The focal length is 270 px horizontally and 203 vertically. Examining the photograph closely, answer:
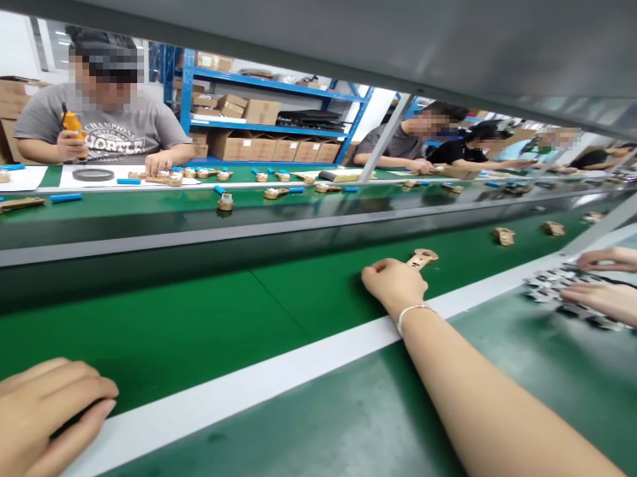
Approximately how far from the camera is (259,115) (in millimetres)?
2268

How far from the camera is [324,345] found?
1.163 ft

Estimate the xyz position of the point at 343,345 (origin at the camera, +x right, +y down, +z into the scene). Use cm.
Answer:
(2.4, 17.2, 36.3)

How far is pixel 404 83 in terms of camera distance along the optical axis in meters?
0.98

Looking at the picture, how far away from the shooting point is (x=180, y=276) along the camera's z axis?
1.324ft

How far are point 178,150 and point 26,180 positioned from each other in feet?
1.67

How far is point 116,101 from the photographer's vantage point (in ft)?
2.34

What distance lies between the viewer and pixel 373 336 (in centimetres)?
39.7

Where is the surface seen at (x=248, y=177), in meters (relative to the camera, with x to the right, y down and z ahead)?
(-0.267, -0.317, 0.988)

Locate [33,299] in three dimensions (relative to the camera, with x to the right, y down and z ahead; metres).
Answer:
(-0.360, 0.110, 0.257)

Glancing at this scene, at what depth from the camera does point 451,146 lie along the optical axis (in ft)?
8.40

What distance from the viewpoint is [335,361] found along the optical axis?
338 mm

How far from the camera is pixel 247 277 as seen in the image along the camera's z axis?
44.7 centimetres
